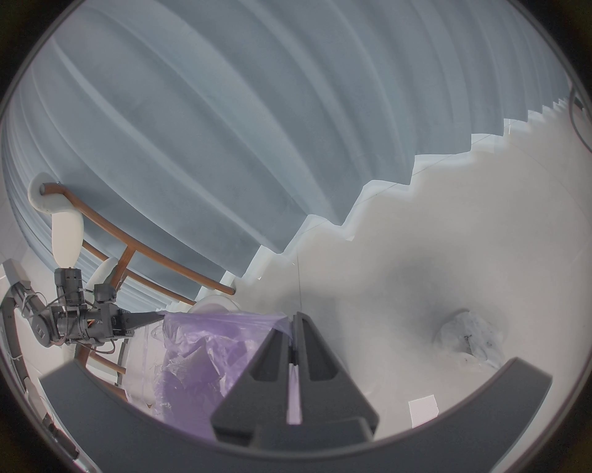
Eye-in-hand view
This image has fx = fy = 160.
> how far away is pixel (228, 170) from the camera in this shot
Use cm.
~33.8 centimetres
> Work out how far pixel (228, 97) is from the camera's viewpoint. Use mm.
~239 millimetres
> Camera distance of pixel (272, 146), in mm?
~300 millimetres
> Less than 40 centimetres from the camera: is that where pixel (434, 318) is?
Yes
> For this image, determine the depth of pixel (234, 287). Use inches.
~23.3 inches
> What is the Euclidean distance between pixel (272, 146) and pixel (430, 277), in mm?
~402 millimetres
